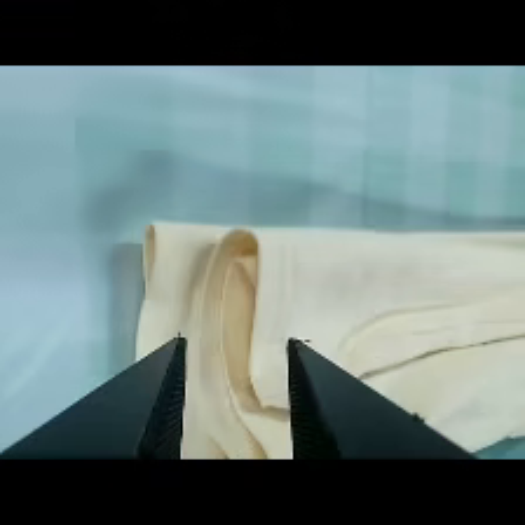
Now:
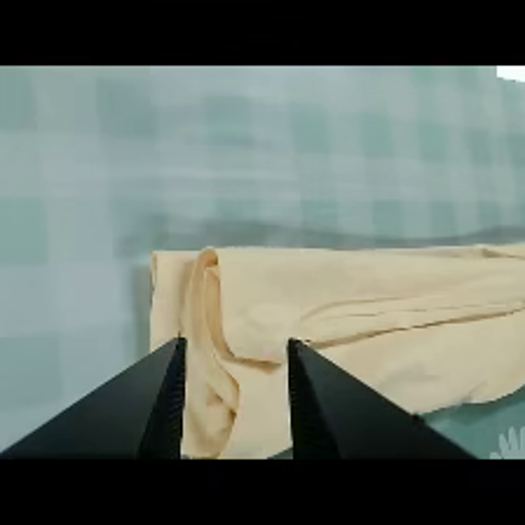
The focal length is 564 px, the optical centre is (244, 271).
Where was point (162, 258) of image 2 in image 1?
[163, 235]
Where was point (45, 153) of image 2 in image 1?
out of view
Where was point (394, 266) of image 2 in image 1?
[474, 261]
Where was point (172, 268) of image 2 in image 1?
[178, 253]
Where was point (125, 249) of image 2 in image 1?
[103, 215]
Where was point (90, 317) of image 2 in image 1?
[37, 328]
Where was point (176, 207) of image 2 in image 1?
[190, 150]
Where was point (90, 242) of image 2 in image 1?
[45, 200]
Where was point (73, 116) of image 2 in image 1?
out of view
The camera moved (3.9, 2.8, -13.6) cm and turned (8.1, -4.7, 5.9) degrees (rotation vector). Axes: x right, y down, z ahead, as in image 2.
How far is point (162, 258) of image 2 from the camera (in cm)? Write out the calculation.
Same point in image 1: (163, 235)
Lens distortion: small
With the camera's turn undone = (163, 235) rotated by (-8.1, 4.7, -5.9) degrees = (211, 321)
Shift in y = 321 - 258 = 63 px
Pixels from centre = 321 - 271 = 50 px
Depth = (focal length * move down - pixels from centre * move ahead) / shift = (564 * 2.8 - 50 * (-13.6)) / 63 = (1579.2 - (-680)) / 63 = 2259.2 / 63 = 35.9 cm
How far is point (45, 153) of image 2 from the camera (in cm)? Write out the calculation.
Same point in image 1: out of view, so can't triangulate
Depth by eye ~ 33.6 cm
